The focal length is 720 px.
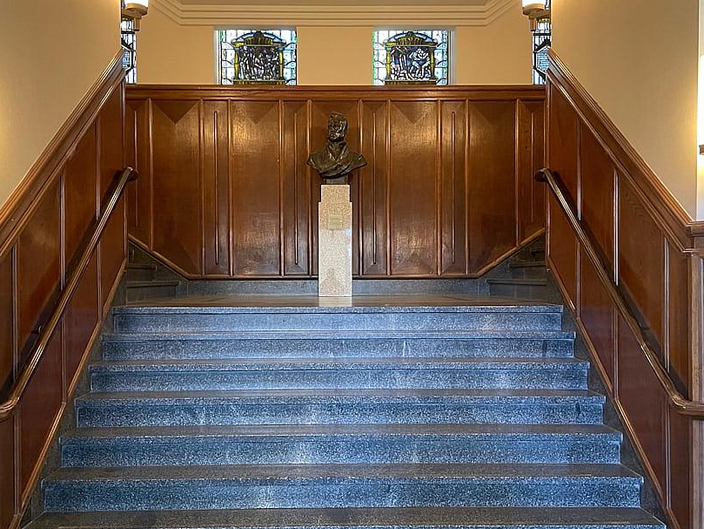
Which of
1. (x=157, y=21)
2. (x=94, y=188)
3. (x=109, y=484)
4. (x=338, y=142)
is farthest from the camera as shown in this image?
(x=157, y=21)

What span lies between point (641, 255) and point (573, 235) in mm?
950

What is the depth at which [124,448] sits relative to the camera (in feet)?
10.9

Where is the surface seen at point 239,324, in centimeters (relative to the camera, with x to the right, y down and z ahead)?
(-68, 36, 433)

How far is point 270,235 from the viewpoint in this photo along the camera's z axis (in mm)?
6717

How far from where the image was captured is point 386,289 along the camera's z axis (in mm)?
6686

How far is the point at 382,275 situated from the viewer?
6768 millimetres

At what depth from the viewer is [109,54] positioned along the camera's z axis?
14.1ft

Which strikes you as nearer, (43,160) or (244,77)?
(43,160)

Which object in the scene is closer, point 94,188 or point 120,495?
point 120,495

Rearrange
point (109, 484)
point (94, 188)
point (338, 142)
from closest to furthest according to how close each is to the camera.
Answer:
point (109, 484) → point (94, 188) → point (338, 142)

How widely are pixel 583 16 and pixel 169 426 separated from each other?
3.19 meters

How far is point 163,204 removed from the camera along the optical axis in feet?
21.7

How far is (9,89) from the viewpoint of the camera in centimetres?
297

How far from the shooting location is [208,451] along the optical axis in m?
3.34

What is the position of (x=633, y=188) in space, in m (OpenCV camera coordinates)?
(1.32, -0.35, 3.41)

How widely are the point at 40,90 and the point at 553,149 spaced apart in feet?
10.1

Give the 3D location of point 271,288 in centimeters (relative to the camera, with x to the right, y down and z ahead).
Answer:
(-74, 22, 664)

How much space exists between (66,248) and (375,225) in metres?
3.65

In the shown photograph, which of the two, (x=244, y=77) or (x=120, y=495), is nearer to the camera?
(x=120, y=495)

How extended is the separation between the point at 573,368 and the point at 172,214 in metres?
4.07

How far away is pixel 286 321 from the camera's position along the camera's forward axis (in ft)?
14.2

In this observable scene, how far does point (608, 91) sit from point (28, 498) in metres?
3.38
